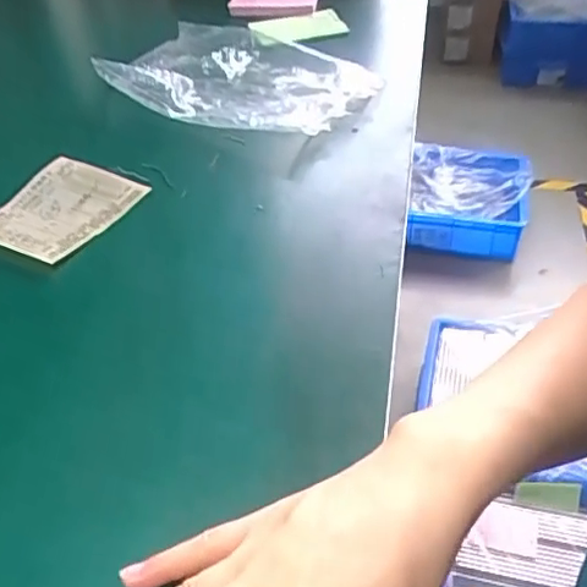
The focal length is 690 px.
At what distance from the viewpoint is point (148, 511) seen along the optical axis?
0.336 m

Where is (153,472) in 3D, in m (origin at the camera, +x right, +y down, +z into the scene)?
(-0.072, 0.092, 0.354)

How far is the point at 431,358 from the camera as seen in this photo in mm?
1243

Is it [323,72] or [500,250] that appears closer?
[323,72]

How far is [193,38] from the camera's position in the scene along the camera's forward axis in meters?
0.708

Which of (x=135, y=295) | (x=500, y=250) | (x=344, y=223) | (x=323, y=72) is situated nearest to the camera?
(x=135, y=295)

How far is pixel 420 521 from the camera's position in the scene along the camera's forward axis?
26.5 cm

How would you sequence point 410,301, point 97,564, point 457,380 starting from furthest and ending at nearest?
point 410,301
point 457,380
point 97,564

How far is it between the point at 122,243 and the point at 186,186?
3.41 inches

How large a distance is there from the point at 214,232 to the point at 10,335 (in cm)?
15.3

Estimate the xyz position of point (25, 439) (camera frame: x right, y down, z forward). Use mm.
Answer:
(-142, 77, 363)

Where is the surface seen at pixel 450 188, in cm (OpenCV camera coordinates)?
(37.2, -24.7, 165.6)

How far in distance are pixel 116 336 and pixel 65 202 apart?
154mm

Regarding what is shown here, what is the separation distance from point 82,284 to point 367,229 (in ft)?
0.648

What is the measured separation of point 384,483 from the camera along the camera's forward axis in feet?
0.901

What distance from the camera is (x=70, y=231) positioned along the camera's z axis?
1.645 ft

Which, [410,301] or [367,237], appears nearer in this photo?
[367,237]

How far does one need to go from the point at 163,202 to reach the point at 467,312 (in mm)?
1090

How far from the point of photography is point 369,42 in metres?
0.792

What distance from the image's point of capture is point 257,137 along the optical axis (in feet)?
1.911

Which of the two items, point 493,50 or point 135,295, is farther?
point 493,50

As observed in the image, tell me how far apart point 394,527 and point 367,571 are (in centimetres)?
1.9

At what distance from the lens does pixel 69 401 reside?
0.385 metres
